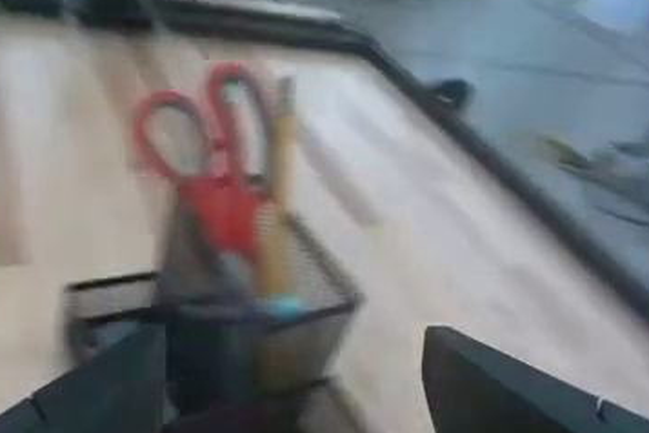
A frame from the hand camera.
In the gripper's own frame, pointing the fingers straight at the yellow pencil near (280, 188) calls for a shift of 0.4 inches right and 0.9 inches down.
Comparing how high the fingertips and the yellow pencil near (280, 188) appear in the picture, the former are lower.
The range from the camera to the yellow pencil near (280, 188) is 12.0 inches.
